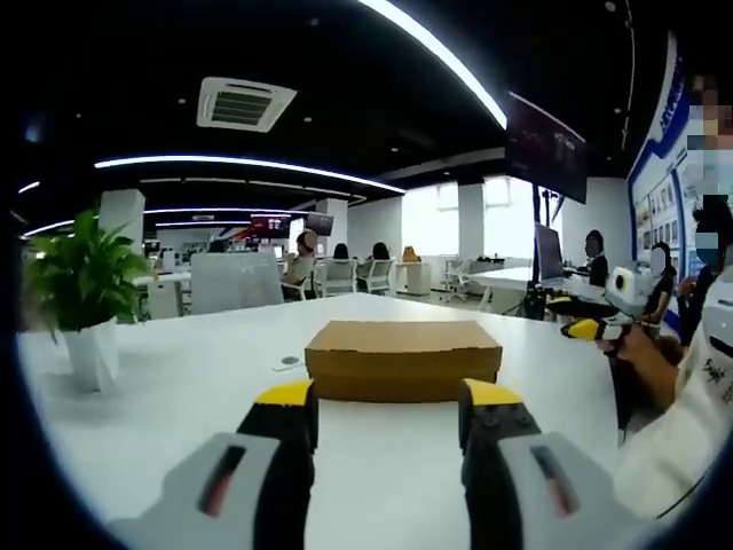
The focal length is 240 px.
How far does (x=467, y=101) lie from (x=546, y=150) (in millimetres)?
2277

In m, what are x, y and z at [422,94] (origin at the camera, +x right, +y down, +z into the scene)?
(0.447, -2.145, 2.193)

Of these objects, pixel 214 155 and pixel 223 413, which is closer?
pixel 223 413

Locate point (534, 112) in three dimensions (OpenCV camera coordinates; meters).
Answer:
(0.622, -0.682, 0.672)

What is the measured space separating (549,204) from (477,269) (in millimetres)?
3355

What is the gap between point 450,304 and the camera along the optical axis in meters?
4.35

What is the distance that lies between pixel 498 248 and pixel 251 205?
615.7cm

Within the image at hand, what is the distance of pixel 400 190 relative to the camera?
19.125 ft

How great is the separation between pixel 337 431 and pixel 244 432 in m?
0.26

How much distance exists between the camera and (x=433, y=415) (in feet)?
1.02

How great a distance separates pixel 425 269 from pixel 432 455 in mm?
4838

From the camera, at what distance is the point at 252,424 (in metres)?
0.07

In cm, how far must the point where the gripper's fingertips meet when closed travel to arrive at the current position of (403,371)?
23.4

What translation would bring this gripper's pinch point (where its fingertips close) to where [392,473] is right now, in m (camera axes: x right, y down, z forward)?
(0.012, 0.165, 0.076)

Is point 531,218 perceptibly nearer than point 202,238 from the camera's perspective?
Yes

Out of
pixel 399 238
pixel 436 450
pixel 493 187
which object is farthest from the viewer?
pixel 399 238

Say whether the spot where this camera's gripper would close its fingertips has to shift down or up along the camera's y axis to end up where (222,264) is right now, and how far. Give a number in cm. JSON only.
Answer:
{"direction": "up", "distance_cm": 11.4}

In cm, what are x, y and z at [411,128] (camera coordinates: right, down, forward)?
(41.4, -221.3, 307.1)

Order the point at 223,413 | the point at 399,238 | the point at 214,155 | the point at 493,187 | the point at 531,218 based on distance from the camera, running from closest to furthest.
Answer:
the point at 223,413
the point at 214,155
the point at 531,218
the point at 493,187
the point at 399,238

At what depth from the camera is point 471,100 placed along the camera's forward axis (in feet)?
7.33

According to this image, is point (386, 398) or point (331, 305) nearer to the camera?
point (386, 398)

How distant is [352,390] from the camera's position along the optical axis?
348mm

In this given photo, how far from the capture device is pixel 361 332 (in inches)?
16.38

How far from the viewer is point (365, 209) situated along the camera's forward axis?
662.1cm

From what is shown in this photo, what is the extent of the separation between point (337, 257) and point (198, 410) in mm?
3146

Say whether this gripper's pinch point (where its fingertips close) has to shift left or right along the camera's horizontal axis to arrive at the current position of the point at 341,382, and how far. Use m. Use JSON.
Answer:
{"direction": "left", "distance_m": 0.063}

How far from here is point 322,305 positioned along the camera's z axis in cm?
102.4
